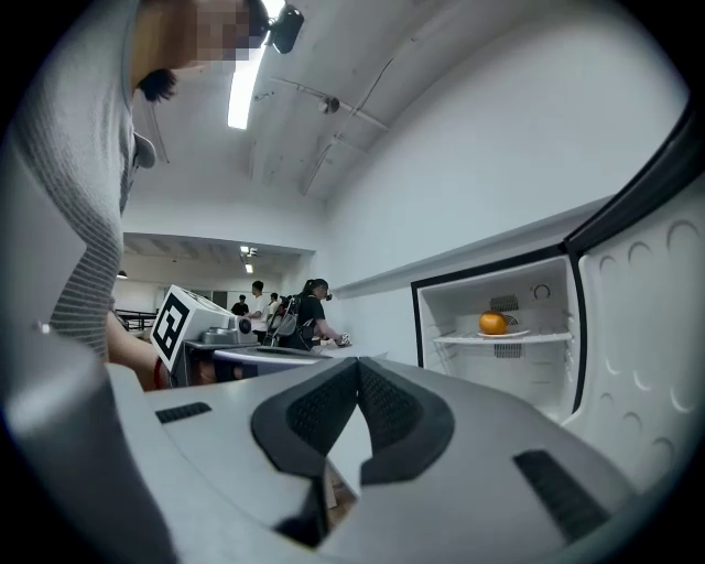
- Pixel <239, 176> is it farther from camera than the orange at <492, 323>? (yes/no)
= Yes.
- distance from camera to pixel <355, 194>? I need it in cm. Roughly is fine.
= 211
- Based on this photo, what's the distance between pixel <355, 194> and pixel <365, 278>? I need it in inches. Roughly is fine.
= 46
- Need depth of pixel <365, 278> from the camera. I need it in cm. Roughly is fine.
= 181
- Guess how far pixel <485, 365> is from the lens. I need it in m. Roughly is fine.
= 0.44
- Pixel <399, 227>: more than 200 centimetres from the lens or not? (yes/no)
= No.
